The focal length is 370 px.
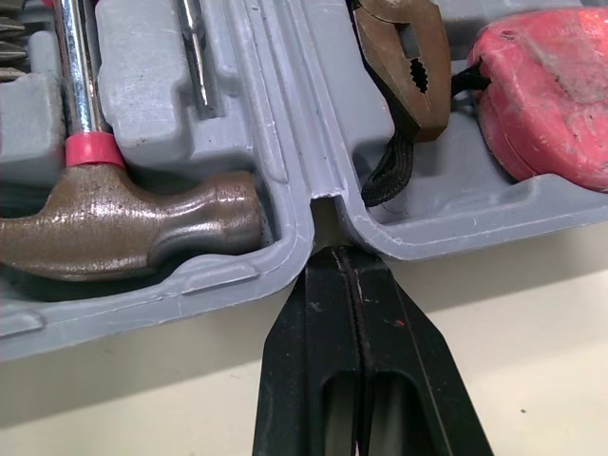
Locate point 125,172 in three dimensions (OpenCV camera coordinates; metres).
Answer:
(-0.043, -0.014, 0.090)

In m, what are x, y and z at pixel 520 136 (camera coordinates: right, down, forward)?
(0.058, -0.025, 0.098)

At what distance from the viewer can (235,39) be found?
94mm

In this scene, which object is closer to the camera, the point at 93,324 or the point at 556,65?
the point at 93,324

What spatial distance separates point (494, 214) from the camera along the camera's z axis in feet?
0.283

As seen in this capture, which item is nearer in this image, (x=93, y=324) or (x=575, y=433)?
(x=93, y=324)

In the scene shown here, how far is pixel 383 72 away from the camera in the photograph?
9.8cm

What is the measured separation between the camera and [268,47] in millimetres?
93

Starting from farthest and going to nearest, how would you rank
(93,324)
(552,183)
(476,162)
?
(476,162)
(552,183)
(93,324)

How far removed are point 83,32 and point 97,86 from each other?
0.016 m

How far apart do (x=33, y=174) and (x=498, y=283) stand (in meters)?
0.127

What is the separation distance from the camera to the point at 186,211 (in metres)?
0.082

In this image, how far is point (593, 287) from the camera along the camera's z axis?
0.109 m

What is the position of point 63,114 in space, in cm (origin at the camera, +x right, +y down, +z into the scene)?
(-6.1, -2.9, 9.4)

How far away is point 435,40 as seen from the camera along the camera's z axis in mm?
102

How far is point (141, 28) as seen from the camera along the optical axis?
9.6 centimetres

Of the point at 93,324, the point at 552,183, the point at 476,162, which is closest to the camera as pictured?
the point at 93,324

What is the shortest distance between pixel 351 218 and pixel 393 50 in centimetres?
5.2

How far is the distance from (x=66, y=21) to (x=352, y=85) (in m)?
0.076

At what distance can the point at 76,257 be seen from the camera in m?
0.079

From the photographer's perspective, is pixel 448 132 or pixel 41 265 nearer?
pixel 41 265

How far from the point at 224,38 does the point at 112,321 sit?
72 mm

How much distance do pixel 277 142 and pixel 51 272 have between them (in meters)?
0.056
